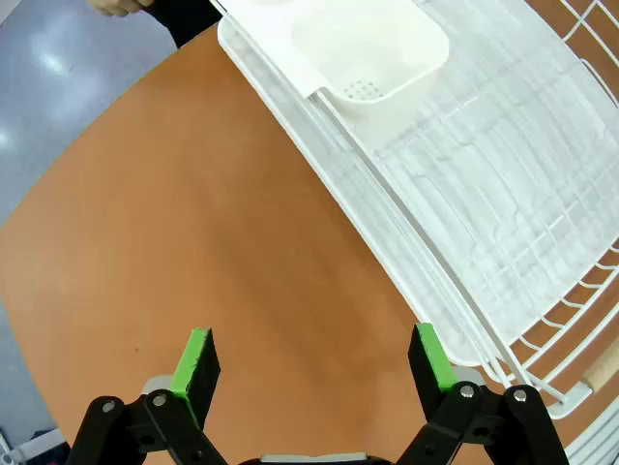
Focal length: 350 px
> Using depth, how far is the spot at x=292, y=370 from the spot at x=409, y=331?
approx. 10.5 centimeters
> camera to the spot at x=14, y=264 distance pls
approx. 33.6 centimeters
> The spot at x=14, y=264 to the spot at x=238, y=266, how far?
approx. 32.0 centimeters
